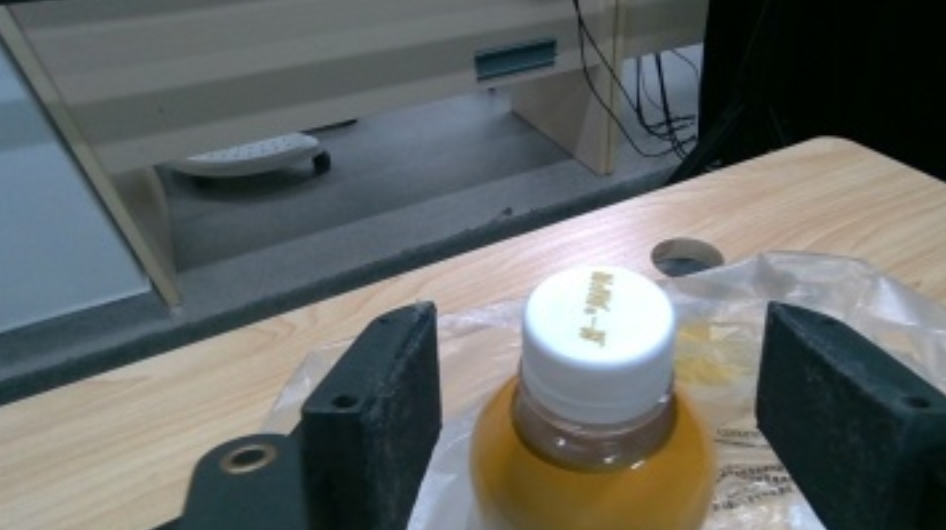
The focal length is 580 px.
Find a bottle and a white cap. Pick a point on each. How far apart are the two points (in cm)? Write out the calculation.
Bottle: at (590, 443), depth ≈ 11.3 cm
White cap: at (598, 318), depth ≈ 10.8 cm
Difference in the image plane ≈ 2.5 cm
Depth difference = 11.3 - 10.8 = 0.5 cm
Total distance = sqrt(difference in the image plane^2 + depth difference^2) = sqrt(2.5^2 + 0.5^2) = 2.5 cm
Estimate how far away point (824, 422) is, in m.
0.084
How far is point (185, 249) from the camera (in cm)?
145.4
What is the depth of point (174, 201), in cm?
163.0
